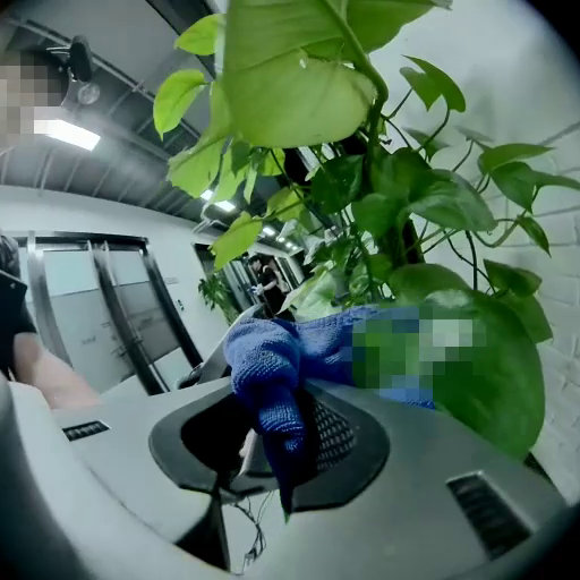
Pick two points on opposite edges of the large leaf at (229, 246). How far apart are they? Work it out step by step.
True span ≈ 17.5 cm
Endpoints: (214, 263), (257, 217)
Span in pixels = √((257 − 214)² + (263 − 217)²) = 63 px
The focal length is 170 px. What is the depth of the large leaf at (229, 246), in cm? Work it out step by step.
Depth = focal length × true span / span in pixels = 170 × 17.5 / 63 = 47.2 cm
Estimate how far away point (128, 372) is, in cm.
154.2
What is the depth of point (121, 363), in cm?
151.6
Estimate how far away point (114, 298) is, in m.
1.741
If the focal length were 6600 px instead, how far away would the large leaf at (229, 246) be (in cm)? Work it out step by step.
Depth = focal length × true span / span in pixels = 6600 × 17.5 / 63 = 1833.3 cm
